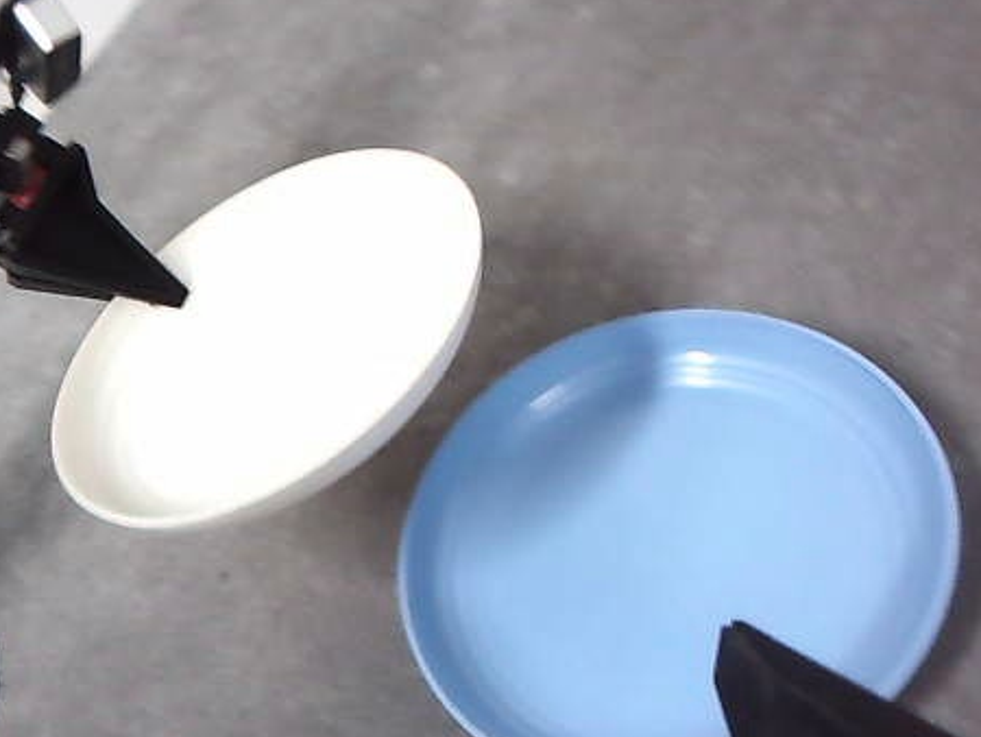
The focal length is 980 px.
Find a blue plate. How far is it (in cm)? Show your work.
Location: (685, 544)
Edge pixels: (437, 695), (913, 404)
Span in the image = sqrt((913 - 437)^2 + (695 - 404)^2) = 558 px
Real span: about 19.8 cm
Distance = focal length * real span / span in the image = 980 * 19.8 / 558 = 34.8 cm
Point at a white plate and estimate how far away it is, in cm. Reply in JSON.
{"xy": [275, 339], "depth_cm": 43.2}
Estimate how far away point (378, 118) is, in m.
0.64
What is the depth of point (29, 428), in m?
0.62
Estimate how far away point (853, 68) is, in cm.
47.2
